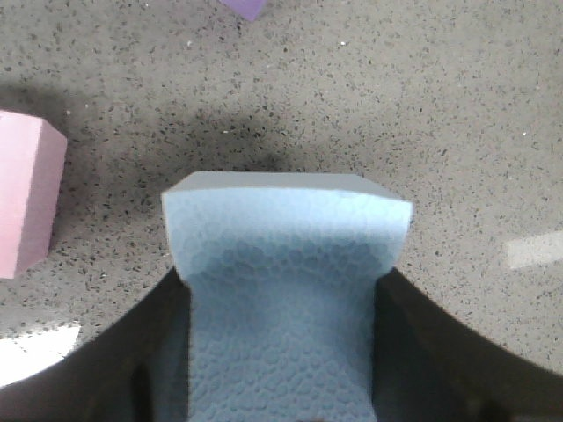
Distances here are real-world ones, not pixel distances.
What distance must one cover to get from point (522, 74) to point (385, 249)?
265 millimetres

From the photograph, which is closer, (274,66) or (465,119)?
(274,66)

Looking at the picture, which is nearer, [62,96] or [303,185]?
[303,185]

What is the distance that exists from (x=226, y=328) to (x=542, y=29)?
0.327 m

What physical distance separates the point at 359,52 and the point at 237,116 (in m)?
0.089

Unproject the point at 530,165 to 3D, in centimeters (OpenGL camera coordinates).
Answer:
(17.5, 1.8, -30.7)

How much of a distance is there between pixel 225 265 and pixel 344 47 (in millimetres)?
201

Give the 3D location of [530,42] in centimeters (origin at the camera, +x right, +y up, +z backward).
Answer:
(17.7, 10.6, -31.0)

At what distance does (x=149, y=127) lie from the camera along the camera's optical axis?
9.02 inches

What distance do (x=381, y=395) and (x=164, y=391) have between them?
0.050 m

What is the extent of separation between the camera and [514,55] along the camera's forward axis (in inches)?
12.02

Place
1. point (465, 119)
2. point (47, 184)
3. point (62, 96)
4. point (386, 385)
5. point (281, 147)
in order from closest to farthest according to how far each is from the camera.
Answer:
point (386, 385) < point (47, 184) < point (62, 96) < point (281, 147) < point (465, 119)

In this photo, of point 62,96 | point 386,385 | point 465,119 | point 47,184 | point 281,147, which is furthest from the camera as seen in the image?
point 465,119

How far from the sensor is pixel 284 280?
105 millimetres

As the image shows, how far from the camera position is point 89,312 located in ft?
0.716

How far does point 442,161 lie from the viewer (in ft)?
0.936

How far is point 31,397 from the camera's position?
0.206 ft

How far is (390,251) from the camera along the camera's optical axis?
0.107 meters

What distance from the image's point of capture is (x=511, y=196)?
0.301 meters

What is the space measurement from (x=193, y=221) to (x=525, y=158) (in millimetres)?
283

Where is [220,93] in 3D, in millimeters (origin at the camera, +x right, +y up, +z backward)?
(-35, 55, -241)

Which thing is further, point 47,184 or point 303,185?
point 47,184

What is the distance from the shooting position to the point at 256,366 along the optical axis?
0.347 feet
